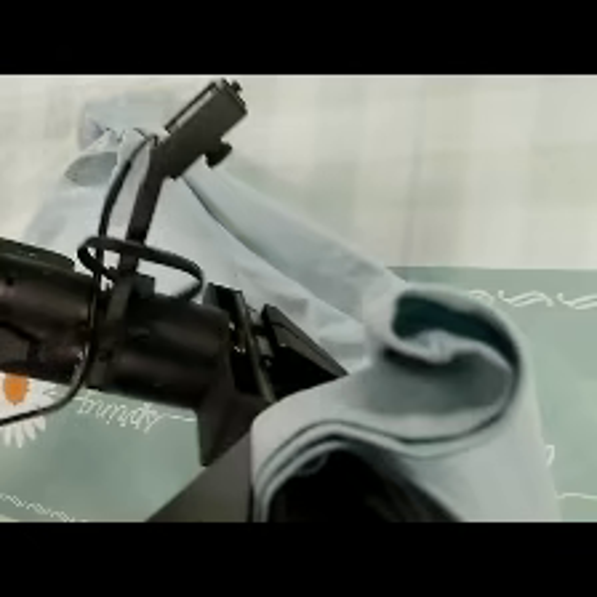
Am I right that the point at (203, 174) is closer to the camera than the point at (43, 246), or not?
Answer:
yes
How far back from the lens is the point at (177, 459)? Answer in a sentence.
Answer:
Its depth is about 20.3 inches.
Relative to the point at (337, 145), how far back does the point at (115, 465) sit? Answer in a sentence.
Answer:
The gap is 3.6 inches.
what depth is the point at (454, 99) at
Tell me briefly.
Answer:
Depth: 16.5 inches.
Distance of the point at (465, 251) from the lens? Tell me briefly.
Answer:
Estimated at 16.1 inches.
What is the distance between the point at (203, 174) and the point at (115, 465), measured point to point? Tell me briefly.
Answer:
Roughly 10.5 inches in a straight line.
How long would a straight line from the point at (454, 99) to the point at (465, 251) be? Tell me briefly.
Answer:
Best guess: 4.2 inches.
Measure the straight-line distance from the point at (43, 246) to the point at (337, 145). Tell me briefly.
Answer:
roughly 12.3 inches
